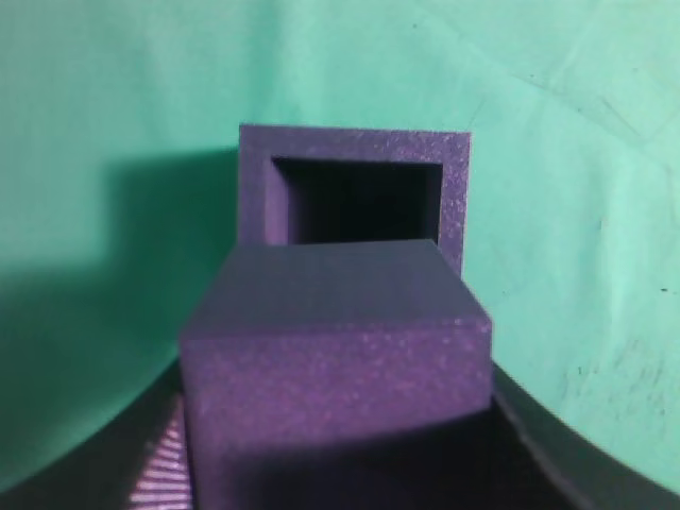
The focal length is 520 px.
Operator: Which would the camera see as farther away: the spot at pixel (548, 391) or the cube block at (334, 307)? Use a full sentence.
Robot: In terms of distance to the camera, between the spot at pixel (548, 391) and the cube block at (334, 307) the larger belongs to the spot at pixel (548, 391).
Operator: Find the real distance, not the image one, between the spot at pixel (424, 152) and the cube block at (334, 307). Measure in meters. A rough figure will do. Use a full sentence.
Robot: Measured point to point, the spot at pixel (424, 152) and the cube block at (334, 307) are 0.06 meters apart.
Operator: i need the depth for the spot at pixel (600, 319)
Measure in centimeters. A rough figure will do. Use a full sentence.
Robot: The camera sees the spot at pixel (600, 319) at a depth of 26 centimeters.
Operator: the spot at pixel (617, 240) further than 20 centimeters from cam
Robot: Yes
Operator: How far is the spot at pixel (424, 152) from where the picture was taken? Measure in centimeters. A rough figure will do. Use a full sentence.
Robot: The range from the camera to the spot at pixel (424, 152) is 15 centimeters.
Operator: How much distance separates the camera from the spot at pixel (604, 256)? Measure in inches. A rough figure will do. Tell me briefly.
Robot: The depth of the spot at pixel (604, 256) is 10 inches.
